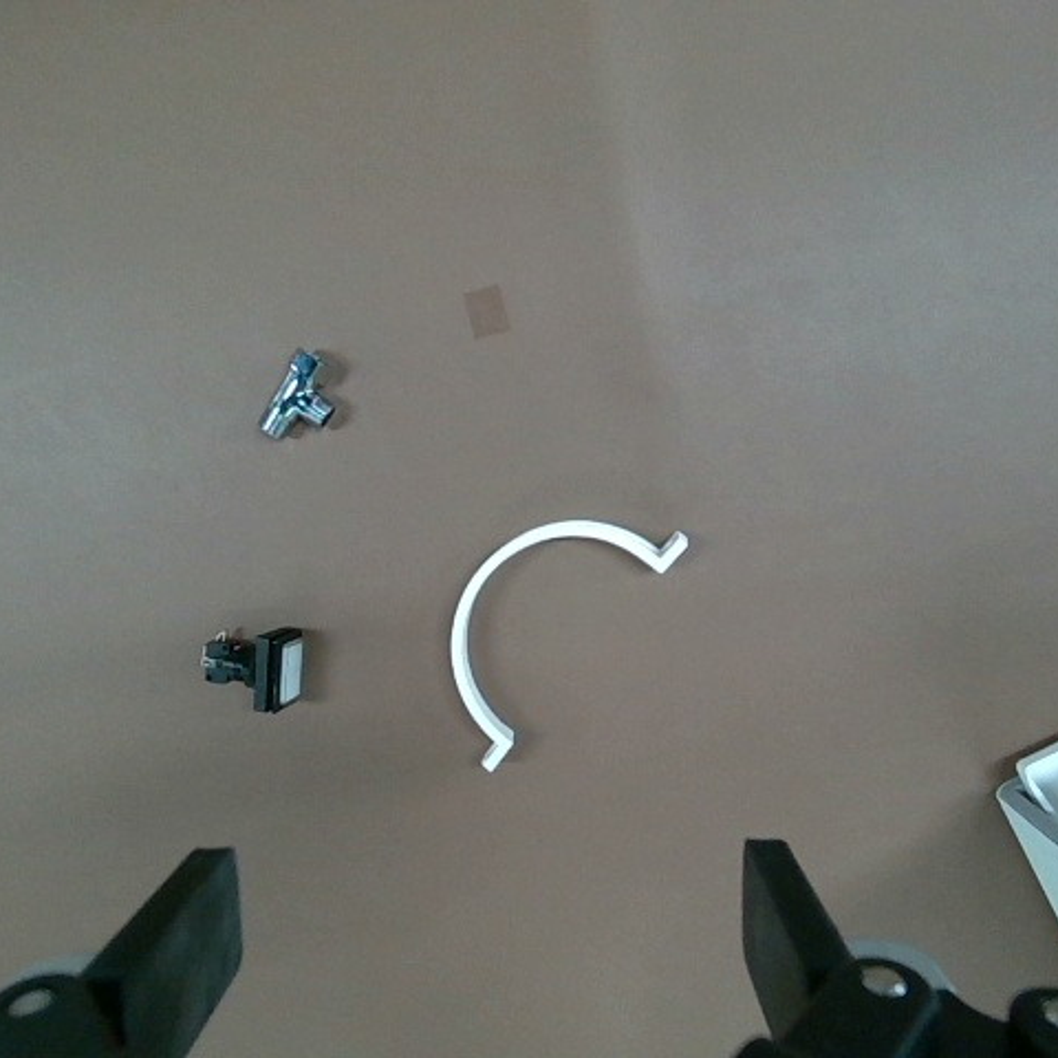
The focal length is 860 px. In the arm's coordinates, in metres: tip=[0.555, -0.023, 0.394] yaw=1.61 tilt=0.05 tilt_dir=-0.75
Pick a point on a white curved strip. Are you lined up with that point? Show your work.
White curved strip: at (558, 530)
Going straight down, the gripper lands at: (555, 558)
Error right in the image ≈ 0.003 m
Error up in the image ≈ 0.020 m
Image right, in the arm's axes = (cos(yaw), sin(yaw)) = (cos(1.61), sin(1.61)) = (-0.039, 0.999)
Image up, in the arm's axes = (-sin(yaw), cos(yaw)) = (-0.999, -0.039)
Move = error right × image right + error up × image up = 0.003 × (-0.039, 0.999) + 0.020 × (-0.999, -0.039) = (-0.020, 0.002) m
New position = tip + move = (0.555, -0.023) + (-0.020, 0.002) = (0.535, -0.021) m
Distance to move = √((-0.020)² + 0.002²) = 0.02010 m
Lined up (within 0.02 m)? 0.02010 ≥ 0.02, so no
